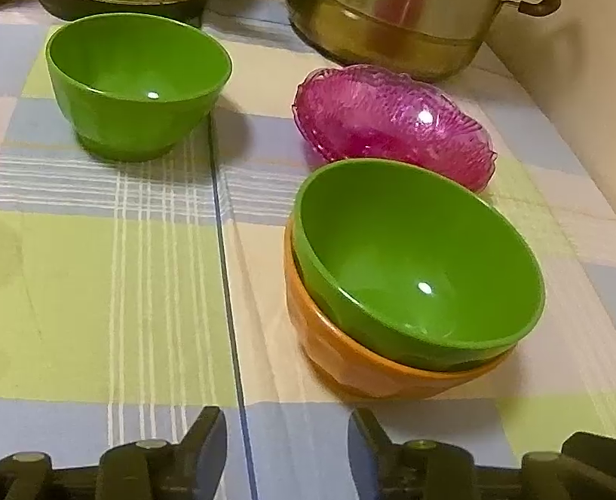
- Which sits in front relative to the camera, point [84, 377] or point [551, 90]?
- Point [84, 377]
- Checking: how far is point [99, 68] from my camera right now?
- 462 millimeters
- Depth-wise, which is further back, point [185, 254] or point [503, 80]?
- Point [503, 80]
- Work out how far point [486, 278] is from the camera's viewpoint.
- 345 millimeters
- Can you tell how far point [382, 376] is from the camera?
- 281 millimeters
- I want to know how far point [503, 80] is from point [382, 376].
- 626 millimeters
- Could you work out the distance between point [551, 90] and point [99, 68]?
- 601 millimeters
